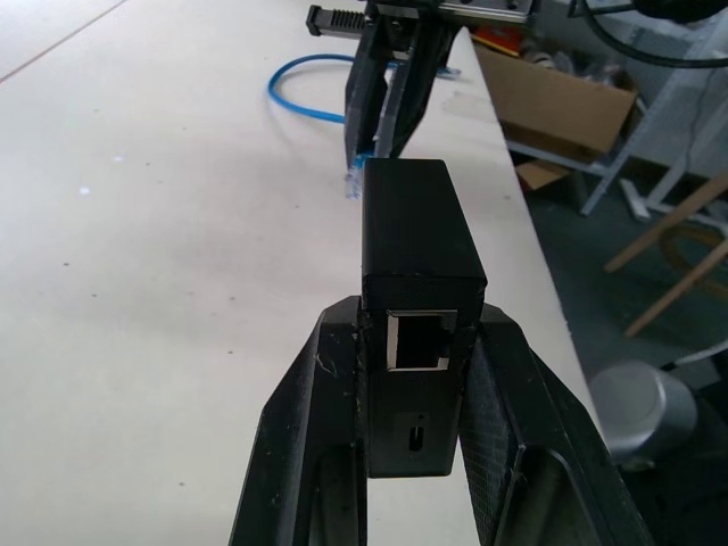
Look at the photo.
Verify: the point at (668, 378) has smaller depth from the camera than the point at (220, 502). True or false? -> false
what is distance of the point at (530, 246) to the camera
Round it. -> 30cm
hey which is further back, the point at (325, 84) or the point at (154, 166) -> the point at (325, 84)
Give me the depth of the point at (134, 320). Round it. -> 20cm
